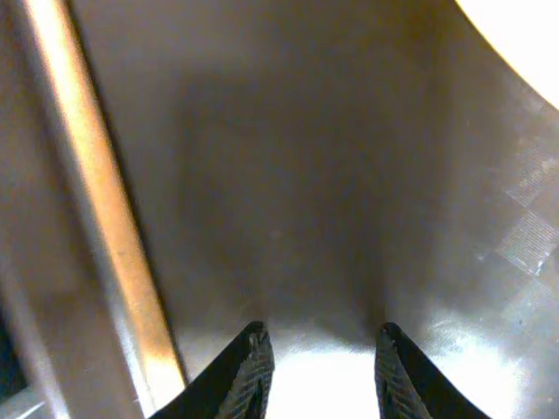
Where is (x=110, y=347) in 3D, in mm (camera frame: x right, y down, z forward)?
(-47, 38, 109)

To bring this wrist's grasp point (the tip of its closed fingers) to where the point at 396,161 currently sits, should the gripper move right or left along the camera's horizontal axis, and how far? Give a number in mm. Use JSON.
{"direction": "right", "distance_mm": 19}

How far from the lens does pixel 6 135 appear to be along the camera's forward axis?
0.319 ft

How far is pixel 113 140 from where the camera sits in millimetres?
97

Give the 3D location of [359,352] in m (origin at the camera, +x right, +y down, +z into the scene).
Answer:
(0.022, 0.038, 0.100)

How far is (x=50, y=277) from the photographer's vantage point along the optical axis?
10.3 centimetres

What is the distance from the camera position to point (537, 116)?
8.0cm

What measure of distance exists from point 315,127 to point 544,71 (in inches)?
1.91

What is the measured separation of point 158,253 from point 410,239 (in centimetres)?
6.5

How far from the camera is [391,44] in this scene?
0.082 meters

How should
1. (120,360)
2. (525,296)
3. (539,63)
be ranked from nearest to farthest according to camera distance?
(539,63) < (525,296) < (120,360)

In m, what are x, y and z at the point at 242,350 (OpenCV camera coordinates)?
(-0.007, 0.029, 0.079)

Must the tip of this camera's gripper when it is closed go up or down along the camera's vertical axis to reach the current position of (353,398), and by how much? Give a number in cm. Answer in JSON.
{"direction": "down", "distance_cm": 1.9}

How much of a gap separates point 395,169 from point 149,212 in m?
0.062

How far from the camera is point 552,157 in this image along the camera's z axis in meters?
0.082

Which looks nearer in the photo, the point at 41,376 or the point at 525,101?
the point at 525,101

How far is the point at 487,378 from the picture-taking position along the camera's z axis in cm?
9.6

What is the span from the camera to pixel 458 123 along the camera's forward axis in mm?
84

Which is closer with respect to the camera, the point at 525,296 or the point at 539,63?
the point at 539,63

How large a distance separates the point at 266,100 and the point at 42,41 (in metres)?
0.054

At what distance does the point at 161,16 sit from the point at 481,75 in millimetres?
74

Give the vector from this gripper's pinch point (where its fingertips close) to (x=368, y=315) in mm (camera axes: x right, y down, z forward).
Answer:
(15, -6, 2)

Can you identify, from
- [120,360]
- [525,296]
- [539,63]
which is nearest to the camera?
[539,63]

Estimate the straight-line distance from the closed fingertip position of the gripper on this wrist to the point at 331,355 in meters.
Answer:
0.010

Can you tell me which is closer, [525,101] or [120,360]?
[525,101]

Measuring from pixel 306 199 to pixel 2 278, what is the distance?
0.253 ft

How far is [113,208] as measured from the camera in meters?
0.101
